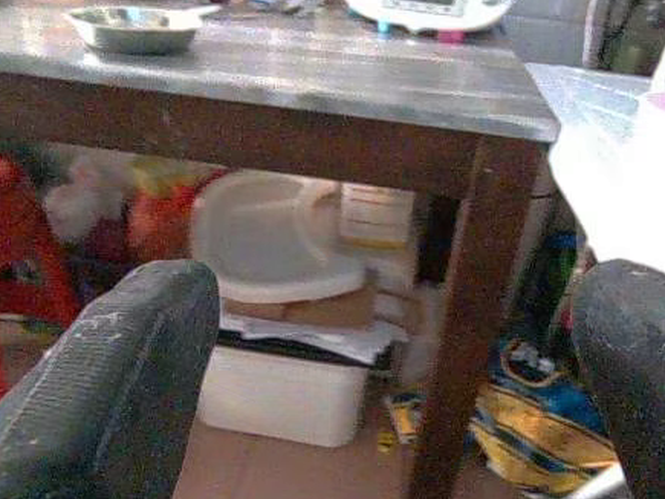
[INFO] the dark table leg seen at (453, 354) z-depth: 0.72 metres
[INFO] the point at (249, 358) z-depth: 1.02 metres
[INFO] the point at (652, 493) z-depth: 0.07 metres
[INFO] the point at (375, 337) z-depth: 1.00 metres
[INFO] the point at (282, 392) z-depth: 1.05 metres
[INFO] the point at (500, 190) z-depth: 0.60 metres
